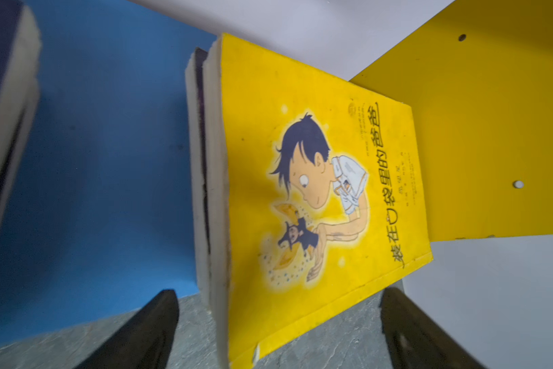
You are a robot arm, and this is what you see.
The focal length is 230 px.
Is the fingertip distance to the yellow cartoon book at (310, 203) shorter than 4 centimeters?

No

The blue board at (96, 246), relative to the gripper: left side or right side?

Left, I think.

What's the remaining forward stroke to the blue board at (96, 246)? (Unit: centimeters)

Roughly 3.5 centimeters ahead of the tips.

